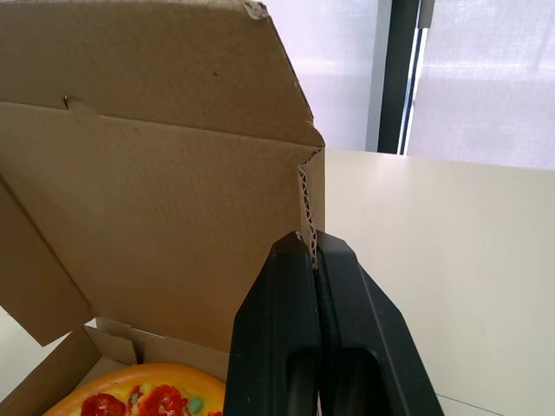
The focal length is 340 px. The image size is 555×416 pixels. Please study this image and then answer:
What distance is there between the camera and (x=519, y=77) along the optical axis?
24.41 inches

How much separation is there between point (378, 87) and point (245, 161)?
2.244 ft

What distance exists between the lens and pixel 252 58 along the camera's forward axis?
7.6 cm

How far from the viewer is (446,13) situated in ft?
1.996

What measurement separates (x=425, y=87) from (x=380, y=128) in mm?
120

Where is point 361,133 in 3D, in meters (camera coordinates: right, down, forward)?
(0.191, -0.175, 0.780)

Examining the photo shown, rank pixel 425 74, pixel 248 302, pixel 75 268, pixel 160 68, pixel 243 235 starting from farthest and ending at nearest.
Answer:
pixel 425 74 → pixel 75 268 → pixel 243 235 → pixel 160 68 → pixel 248 302

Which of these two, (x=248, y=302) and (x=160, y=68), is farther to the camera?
(x=160, y=68)

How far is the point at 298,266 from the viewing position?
73 mm

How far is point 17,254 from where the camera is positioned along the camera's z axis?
196mm

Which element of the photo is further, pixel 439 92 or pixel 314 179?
pixel 439 92

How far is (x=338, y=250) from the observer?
0.078 m

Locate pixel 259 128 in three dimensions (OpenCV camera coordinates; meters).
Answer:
(-0.005, -0.022, 0.094)

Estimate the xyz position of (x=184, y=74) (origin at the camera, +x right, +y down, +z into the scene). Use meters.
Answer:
(-0.025, -0.035, 0.088)

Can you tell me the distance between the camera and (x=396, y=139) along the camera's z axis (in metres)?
0.750

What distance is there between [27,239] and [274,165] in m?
0.178

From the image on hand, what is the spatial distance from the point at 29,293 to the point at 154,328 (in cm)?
8.0

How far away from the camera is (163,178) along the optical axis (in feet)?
0.417

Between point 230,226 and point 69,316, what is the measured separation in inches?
7.01

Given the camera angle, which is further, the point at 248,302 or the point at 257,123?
the point at 257,123

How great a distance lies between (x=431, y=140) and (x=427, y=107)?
3.01 inches

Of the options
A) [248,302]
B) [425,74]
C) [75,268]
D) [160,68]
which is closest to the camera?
[248,302]

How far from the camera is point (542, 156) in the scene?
0.690 meters
